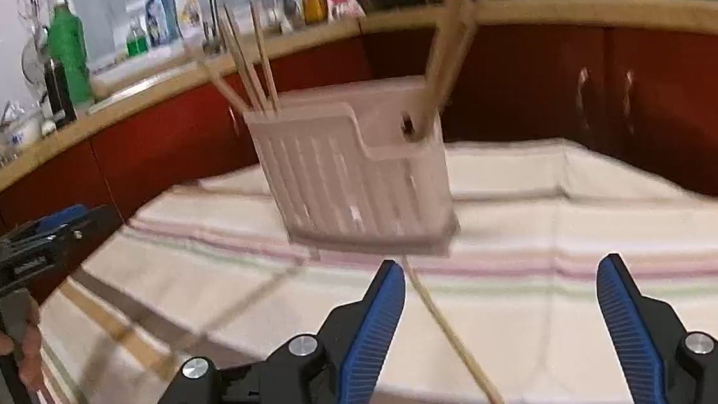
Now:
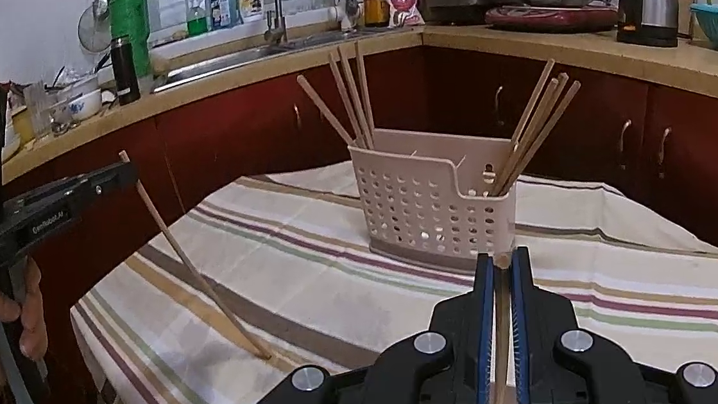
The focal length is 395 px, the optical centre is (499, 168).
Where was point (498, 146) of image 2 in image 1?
[414, 94]
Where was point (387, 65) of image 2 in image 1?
[327, 59]
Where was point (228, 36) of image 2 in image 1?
[167, 53]
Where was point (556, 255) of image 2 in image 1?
[508, 225]
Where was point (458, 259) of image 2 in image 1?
[382, 238]
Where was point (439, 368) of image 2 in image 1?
on the gripper
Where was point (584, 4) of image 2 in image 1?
out of view
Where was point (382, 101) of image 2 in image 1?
hidden
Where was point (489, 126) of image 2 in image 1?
hidden
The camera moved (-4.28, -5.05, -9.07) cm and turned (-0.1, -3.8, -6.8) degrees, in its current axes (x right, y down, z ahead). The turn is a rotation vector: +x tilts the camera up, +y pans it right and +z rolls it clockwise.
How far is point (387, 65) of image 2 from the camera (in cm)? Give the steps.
Same point in image 1: (327, 59)
Lens distortion: too large to triangulate
Estimated depth ≈ 106.5 cm
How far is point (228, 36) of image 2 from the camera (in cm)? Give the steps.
Same point in image 1: (167, 53)
Lens distortion: too large to triangulate
Estimated depth ≈ 112.8 cm
